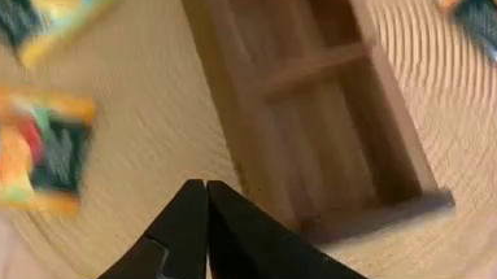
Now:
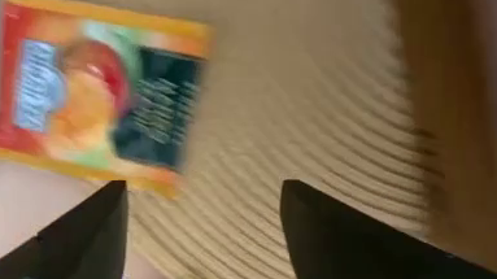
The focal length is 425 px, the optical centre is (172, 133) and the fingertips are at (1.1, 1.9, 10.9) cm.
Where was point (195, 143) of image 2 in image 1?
[88, 179]
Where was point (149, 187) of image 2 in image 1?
[54, 211]
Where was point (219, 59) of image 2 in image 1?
[103, 123]
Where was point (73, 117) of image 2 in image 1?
[2, 164]
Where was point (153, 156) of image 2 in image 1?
[57, 190]
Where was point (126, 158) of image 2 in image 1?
[38, 192]
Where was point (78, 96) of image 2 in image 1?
[7, 150]
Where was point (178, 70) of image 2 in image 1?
[74, 130]
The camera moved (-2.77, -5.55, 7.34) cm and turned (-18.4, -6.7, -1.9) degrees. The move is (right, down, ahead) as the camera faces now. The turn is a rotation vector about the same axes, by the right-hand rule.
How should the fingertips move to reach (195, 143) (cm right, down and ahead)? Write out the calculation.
In image 1: (88, 179)
Lens distortion: small
With the camera's turn undone = (88, 179) rotated by (18.4, 6.7, 1.9) degrees = (139, 39)
Shift in y = 39 - 143 = -104 px
Pixels from centre = 39 - 133 = -94 px
Depth = (focal length × move down - pixels from centre × move ahead) / shift = (425 × (-5.55) - (-94) × 7.34) / (-104) = (-2358.75 - (-689.96)) / (-104) = -1668.79 / (-104) = 16.0 cm
Right of the camera = (x - centre x) × depth / focal length = (195 - 172) × 16.0 / 425 = 0.9 cm
Down from the camera = (y - centre y) × depth / focal length = (143 - 133) × 16.0 / 425 = 0.4 cm
From the fingertips = (right, down, depth) - fingertips = (0.9, 0.4, 16.0) - (1.1, 1.9, 10.9) = (-0.2, -1.5, 5.1) cm
Between the fingers? no
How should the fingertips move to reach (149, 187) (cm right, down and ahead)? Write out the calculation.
In image 1: (54, 211)
Lens distortion: small
With the camera's turn undone = (54, 211) rotated by (18.4, 6.7, 1.9) degrees = (107, 70)
Shift in y = 70 - 187 = -117 px
Pixels from centre = 70 - 133 = -63 px
Depth = (focal length × move down - pixels from centre × move ahead) / shift = (425 × (-5.55) - (-63) × 7.34) / (-117) = (-2358.75 - (-462.42)) / (-117) = -1896.33 / (-117) = 16.2 cm
Right of the camera = (x - centre x) × depth / focal length = (149 - 172) × 16.2 / 425 = -0.9 cm
Down from the camera = (y - centre y) × depth / focal length = (187 - 133) × 16.2 / 425 = 2.1 cm
From the fingertips = (right, down, depth) - fingertips = (-0.9, 2.1, 16.2) - (1.1, 1.9, 10.9) = (-2.0, 0.2, 5.3) cm
Between the fingers? no
